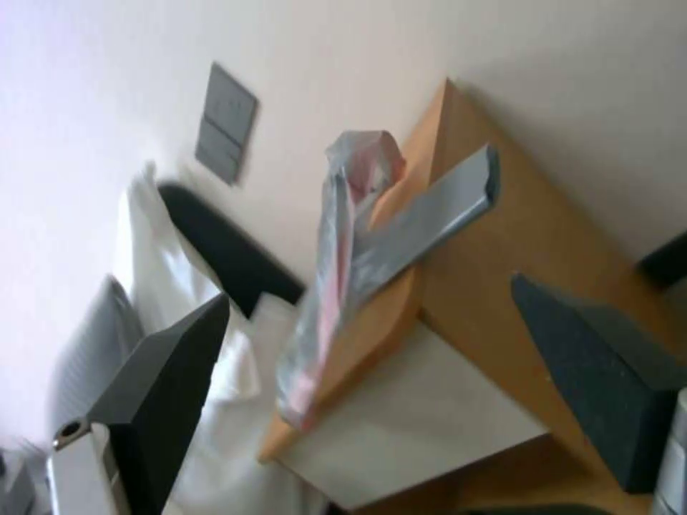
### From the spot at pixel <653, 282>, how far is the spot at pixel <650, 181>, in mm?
145 mm

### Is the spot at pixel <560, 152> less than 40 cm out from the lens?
No

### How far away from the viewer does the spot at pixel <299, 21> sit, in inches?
20.2 in

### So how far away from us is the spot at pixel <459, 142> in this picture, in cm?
41.3 cm

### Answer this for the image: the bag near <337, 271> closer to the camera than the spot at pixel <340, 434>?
Yes

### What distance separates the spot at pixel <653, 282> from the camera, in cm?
55.1 cm

